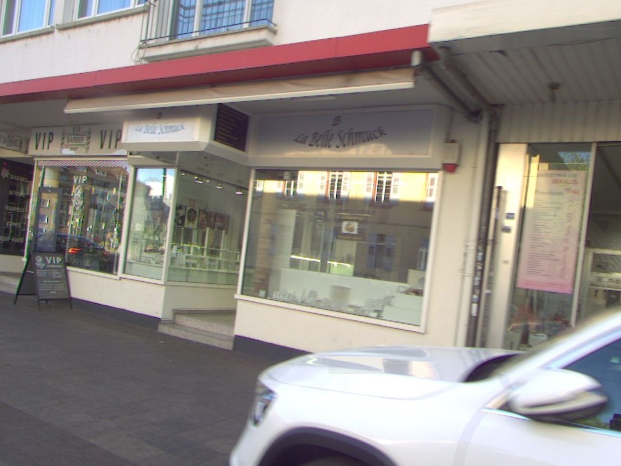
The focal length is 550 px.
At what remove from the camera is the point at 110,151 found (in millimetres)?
10178

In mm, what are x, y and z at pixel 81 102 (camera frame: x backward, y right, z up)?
(-8612, -3377, 1848)

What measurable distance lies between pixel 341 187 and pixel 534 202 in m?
3.47

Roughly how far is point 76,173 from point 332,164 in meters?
7.54

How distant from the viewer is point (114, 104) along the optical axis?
8.07 metres

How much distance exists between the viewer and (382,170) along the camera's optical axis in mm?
6937

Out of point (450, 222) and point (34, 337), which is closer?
point (450, 222)

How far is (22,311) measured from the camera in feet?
32.7

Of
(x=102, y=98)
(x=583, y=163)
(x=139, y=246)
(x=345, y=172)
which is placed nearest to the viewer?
(x=583, y=163)

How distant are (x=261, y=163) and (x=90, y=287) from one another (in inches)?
179

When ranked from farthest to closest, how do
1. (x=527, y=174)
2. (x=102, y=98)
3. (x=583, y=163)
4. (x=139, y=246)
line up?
(x=139, y=246) > (x=102, y=98) > (x=583, y=163) > (x=527, y=174)

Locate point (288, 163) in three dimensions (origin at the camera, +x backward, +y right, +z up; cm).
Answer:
(-766, -28, 92)

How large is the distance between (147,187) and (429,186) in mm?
5277

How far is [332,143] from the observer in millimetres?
7196

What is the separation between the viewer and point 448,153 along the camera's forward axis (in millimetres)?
6327

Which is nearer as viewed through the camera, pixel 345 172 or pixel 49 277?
pixel 345 172

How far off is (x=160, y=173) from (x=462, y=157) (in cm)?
585

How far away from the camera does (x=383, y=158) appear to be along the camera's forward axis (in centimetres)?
672

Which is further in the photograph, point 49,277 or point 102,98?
point 49,277

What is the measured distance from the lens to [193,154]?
7.68 meters

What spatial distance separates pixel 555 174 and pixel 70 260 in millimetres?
10191

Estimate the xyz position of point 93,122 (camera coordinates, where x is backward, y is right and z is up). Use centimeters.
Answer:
(-1026, -381, 186)

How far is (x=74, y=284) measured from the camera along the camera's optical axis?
1067 centimetres
